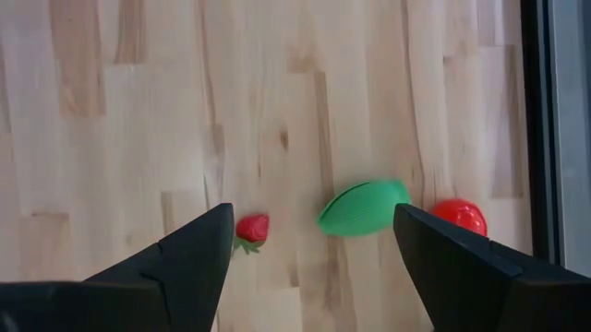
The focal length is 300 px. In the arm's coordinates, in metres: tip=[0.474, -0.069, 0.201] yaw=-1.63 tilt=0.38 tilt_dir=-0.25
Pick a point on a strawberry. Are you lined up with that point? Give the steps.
Strawberry: at (251, 229)
Where the gripper would land: (289, 185)
Error right in the picture ≈ -0.037 m
Error up in the picture ≈ -0.040 m
Picture right, in the arm's axes = (cos(yaw), sin(yaw)) = (cos(-1.63), sin(-1.63)) = (-0.059, -0.998)
Picture up, in the arm's axes = (-sin(yaw), cos(yaw)) = (0.998, -0.059)
Move = error right × picture right + error up × picture up = -0.037 × (-0.059, -0.998) + (-0.040) × (0.998, -0.059) = (-0.038, 0.039) m
Goal = tip + move = (0.474, -0.069) + (-0.038, 0.039) = (0.436, -0.030) m
Distance to move = √((-0.038)² + 0.039²) = 0.054 m
Lined up (within 0.02 m)? 0.054 ≥ 0.02, so no
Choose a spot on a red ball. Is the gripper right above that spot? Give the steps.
Red ball: at (459, 215)
Where the gripper would land: (289, 185)
Error right in the picture ≈ 0.167 m
Error up in the picture ≈ -0.029 m
Picture right, in the arm's axes = (cos(yaw), sin(yaw)) = (cos(-1.63), sin(-1.63)) = (-0.059, -0.998)
Picture up, in the arm's axes = (-sin(yaw), cos(yaw)) = (0.998, -0.059)
Move = error right × picture right + error up × picture up = 0.167 × (-0.059, -0.998) + (-0.029) × (0.998, -0.059) = (-0.039, -0.165) m
Goal = tip + move = (0.474, -0.069) + (-0.039, -0.165) = (0.435, -0.234) m
Distance to move = √((-0.039)² + (-0.165)²) = 0.170 m
Lined up (within 0.02 m)? 0.170 ≥ 0.02, so no
